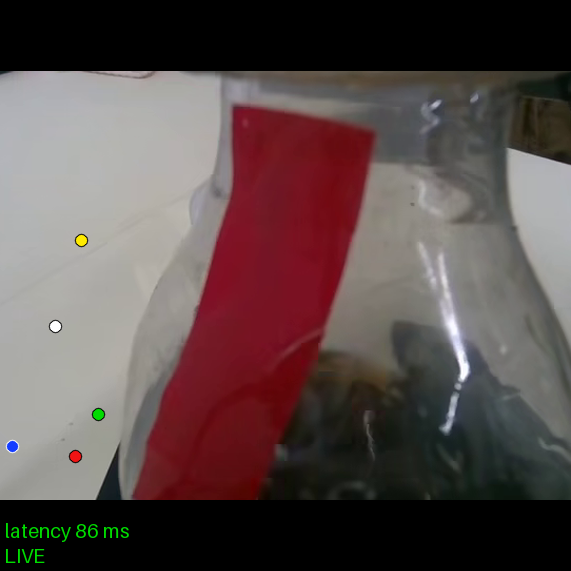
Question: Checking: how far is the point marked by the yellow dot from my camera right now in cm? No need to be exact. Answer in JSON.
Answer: {"answer_cm": 29}

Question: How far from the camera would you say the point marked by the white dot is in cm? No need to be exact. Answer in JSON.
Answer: {"answer_cm": 22}

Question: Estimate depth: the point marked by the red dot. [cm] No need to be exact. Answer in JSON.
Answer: {"answer_cm": 17}

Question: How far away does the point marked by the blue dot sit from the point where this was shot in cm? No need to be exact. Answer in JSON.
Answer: {"answer_cm": 17}

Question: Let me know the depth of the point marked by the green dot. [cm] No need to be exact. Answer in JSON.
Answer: {"answer_cm": 19}

